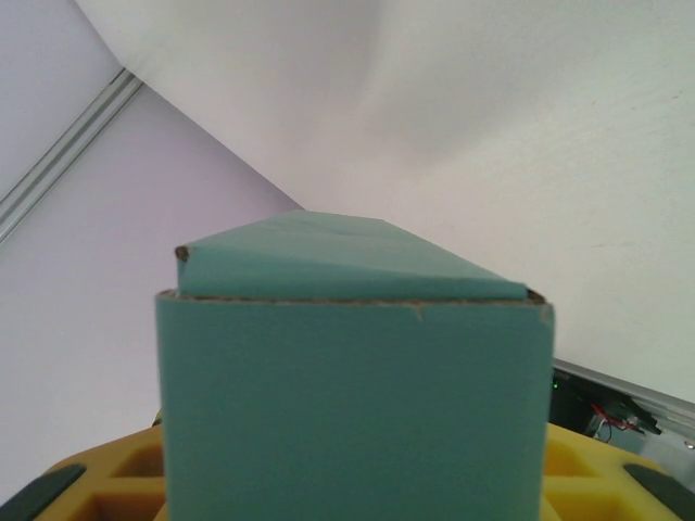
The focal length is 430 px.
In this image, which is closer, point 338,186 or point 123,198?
point 338,186

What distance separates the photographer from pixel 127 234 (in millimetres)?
667

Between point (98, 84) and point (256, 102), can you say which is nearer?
point (256, 102)

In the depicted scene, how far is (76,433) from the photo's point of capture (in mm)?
622

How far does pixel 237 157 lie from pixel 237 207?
8.9 centimetres

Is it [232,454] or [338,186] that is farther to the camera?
[338,186]

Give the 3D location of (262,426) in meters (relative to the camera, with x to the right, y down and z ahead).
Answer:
(-0.010, 0.019, 0.049)

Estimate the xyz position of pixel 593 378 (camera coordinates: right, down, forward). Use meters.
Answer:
(0.270, 0.131, 0.466)

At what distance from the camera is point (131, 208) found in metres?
0.674

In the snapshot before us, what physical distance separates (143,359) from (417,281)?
71.2cm

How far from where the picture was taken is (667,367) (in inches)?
12.17

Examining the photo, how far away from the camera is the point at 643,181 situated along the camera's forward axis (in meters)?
0.166

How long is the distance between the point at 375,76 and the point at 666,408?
1.342 feet

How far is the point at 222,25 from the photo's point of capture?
296 mm

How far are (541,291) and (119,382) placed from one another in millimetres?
613

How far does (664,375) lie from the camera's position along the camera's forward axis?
0.326m

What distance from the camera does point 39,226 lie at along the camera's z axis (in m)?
0.626

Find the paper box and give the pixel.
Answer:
(353, 403)
